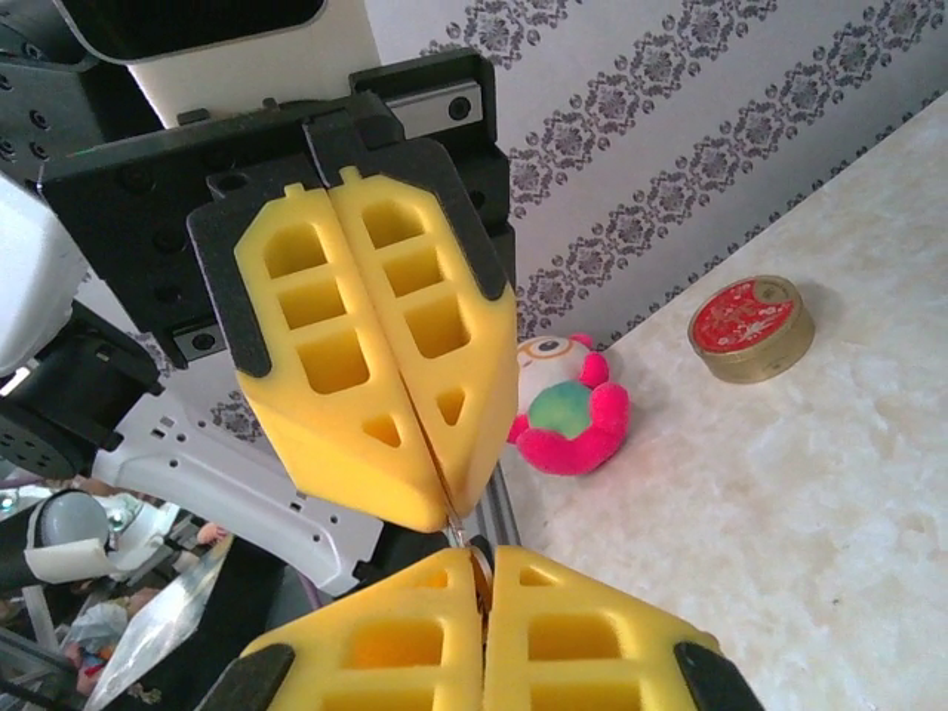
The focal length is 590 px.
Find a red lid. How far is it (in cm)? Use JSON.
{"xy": [753, 329], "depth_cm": 49.4}
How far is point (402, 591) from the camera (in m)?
0.076
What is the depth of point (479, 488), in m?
0.103
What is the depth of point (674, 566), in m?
0.436
